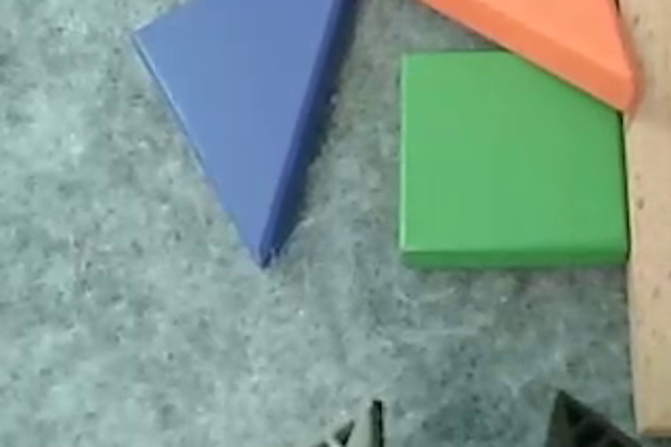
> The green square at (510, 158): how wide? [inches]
1.3 inches wide.
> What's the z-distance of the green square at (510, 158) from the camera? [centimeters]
About 14.5 centimeters from the camera.
